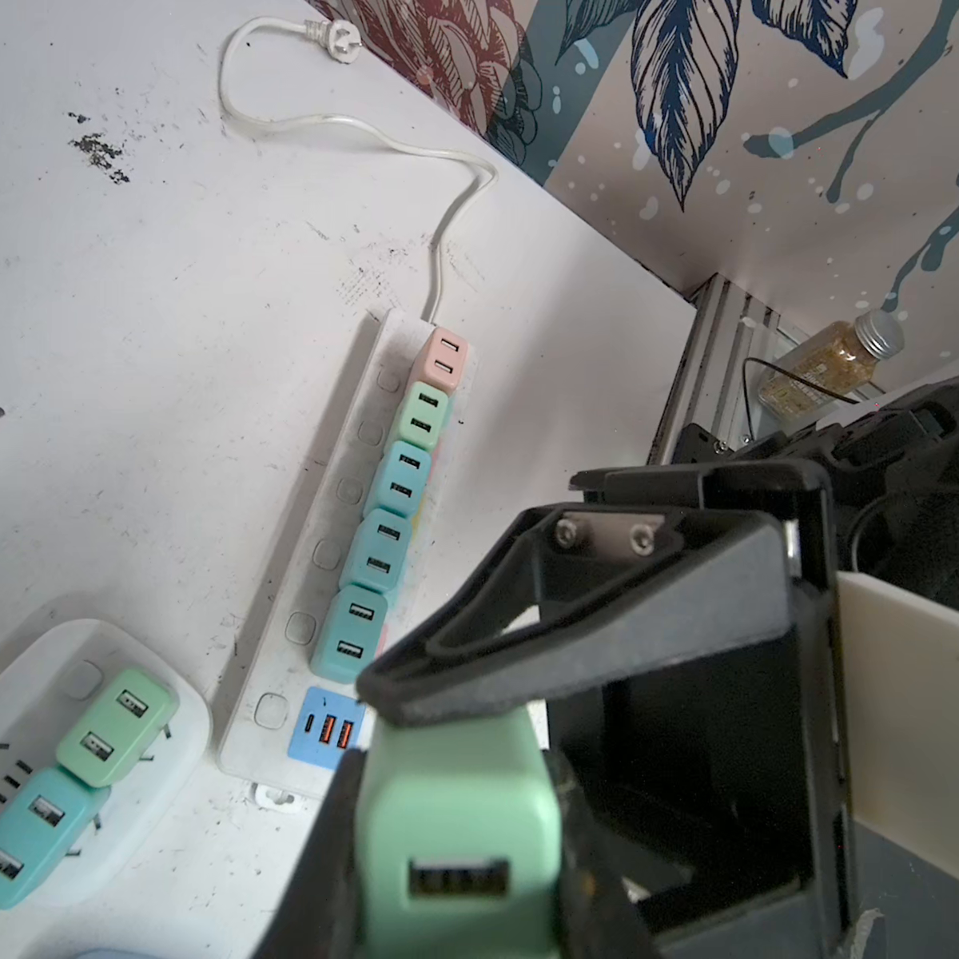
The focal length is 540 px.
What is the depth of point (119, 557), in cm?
31.4
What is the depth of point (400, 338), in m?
0.398
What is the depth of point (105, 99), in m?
0.419
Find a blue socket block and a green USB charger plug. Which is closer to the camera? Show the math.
Blue socket block: at (17, 853), depth ≈ 20.0 cm
Green USB charger plug: at (113, 734), depth ≈ 22.2 cm
Depths: 20.0 < 22.2
Closer to the camera: blue socket block
